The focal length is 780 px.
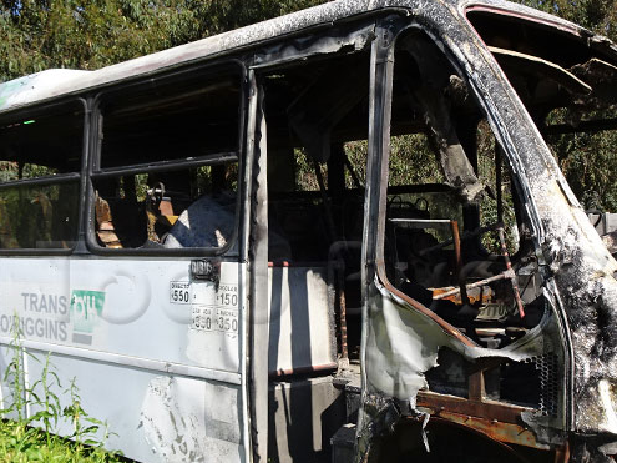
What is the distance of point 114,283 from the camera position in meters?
4.96

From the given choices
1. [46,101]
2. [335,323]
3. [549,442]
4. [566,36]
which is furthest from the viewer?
[46,101]

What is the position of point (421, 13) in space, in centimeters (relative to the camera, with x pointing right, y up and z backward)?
(49, 93, -339)

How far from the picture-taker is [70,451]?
471 cm

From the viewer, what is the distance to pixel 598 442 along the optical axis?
2.63 m

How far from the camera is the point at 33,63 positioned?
13024 millimetres

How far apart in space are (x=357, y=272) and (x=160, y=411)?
4.69ft

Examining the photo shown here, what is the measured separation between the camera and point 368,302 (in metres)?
3.40

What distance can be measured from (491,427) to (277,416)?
1.58 meters

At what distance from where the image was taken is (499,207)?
4.89 metres

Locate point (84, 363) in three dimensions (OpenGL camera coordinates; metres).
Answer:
(-1.48, -0.88, -5.25)

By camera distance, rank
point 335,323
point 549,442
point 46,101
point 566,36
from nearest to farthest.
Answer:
point 549,442 → point 566,36 → point 335,323 → point 46,101

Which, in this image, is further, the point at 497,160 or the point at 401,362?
the point at 497,160

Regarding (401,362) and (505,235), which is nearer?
(401,362)

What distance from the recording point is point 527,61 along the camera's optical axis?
3.93 m

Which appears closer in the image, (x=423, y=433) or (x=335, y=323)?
(x=423, y=433)

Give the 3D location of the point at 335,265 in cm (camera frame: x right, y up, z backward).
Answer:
(16, -20, -458)

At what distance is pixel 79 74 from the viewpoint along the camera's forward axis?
5.71 metres

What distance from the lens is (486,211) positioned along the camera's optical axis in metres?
6.08

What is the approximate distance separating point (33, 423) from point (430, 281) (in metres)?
3.16

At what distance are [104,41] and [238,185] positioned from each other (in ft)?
34.4

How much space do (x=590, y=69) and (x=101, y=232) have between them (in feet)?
10.4

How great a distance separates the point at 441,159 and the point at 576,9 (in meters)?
14.3
